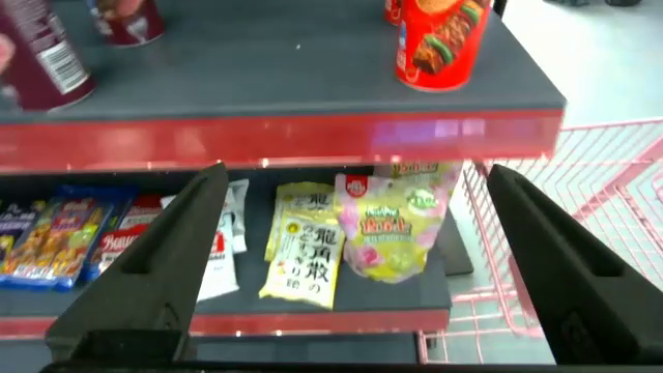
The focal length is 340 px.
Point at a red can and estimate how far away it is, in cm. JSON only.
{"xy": [442, 24], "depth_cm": 24.6}
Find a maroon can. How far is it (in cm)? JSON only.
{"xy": [127, 20], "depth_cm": 35.2}
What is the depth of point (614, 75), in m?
2.001
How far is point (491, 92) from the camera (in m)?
0.278
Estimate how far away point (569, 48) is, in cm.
221.1
